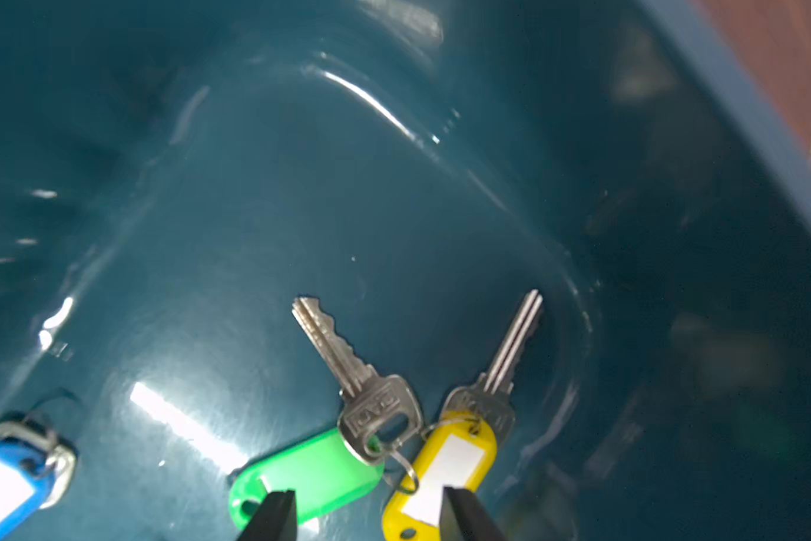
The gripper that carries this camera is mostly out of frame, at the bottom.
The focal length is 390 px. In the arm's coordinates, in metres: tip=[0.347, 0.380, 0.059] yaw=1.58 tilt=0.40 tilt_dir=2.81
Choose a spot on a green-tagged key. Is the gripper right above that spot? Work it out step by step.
Green-tagged key: pixel (329, 480)
Going straight down, the gripper lands at: (357, 453)
Gap right in the image ~ -0.009 m
Gap up in the image ~ -0.008 m
Image right, in the arm's axes = (cos(yaw), sin(yaw)) = (cos(1.58), sin(1.58)) = (-0.009, 1.000)
Image up, in the arm's axes = (-sin(yaw), cos(yaw)) = (-1.000, -0.009)
Move = gap right * image right + gap up * image up = -0.009 * (-0.009, 1.000) + (-0.008) * (-1.000, -0.009) = (0.008, -0.009) m
Goal = tip + move = (0.347, 0.380) + (0.008, -0.009) = (0.355, 0.371) m
Distance to move = sqrt(0.008**2 + (-0.009)**2) = 0.012 m
Lined up (within 0.02 m)? 0.012 < 0.02, so yes
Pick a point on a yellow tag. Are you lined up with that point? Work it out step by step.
Yellow tag: pixel (454, 459)
Going straight down, the gripper lands at: (357, 453)
Gap right in the image ~ 0.031 m
Gap up in the image ~ -0.003 m
Image right, in the arm's axes = (cos(yaw), sin(yaw)) = (cos(1.58), sin(1.58)) = (-0.009, 1.000)
Image up, in the arm's axes = (-sin(yaw), cos(yaw)) = (-1.000, -0.009)
Move = gap right * image right + gap up * image up = 0.031 * (-0.009, 1.000) + (-0.003) * (-1.000, -0.009) = (0.003, 0.031) m
Goal = tip + move = (0.347, 0.380) + (0.003, 0.031) = (0.350, 0.411) m
Distance to move = sqrt(0.003**2 + 0.031**2) = 0.031 m
Lined up (within 0.02 m)? 0.031 >= 0.02, so no
